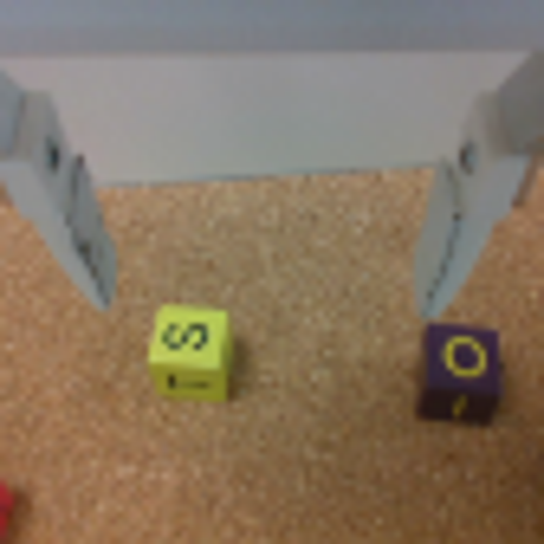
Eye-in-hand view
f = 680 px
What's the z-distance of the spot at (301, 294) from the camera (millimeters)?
388 millimeters
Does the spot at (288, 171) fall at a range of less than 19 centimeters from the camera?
no
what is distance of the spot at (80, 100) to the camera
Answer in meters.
0.424 meters
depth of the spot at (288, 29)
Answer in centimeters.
41.0 centimeters
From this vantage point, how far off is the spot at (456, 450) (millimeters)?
331 millimeters
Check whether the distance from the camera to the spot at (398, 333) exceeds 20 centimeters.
yes
